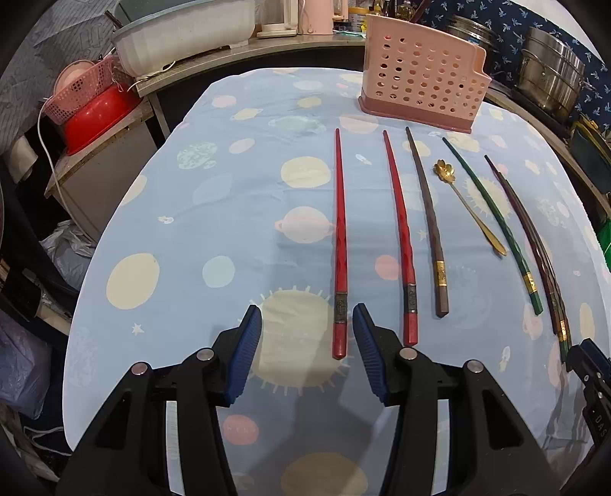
**Question:** What is the depth value of the pink holder at (420, 84) in mm? No need to be exact. Spell it out.
**Answer:** two hundred twenty-six millimetres

**Question:** For this image, determine the depth of the spot at pixel (293, 234). Use mm. No need to be exact. Spell it out.
**Answer:** one hundred seventy-two millimetres

**Question:** If I'm looking through this camera, how far away is the spot at pixel (140, 386) in mm? No need to be exact. Spell it out.
**Answer:** fifty-four millimetres

**Question:** I want to know how far the gold spoon at (464, 202) is from the camera. Use mm. No need to be exact. Spell it out.
**Answer:** one hundred eighty-nine millimetres

**Question:** What's the difference between how far the spot at pixel (335, 139) is and how far the spot at pixel (316, 278) is from the camera in mm? No need to be exact. Spell it out.
**Answer:** eighty-seven millimetres

**Question:** Estimate depth: the worktop at (191, 229). Use mm. No need to be exact. Spell it out.
**Answer:** one hundred seventy-nine millimetres

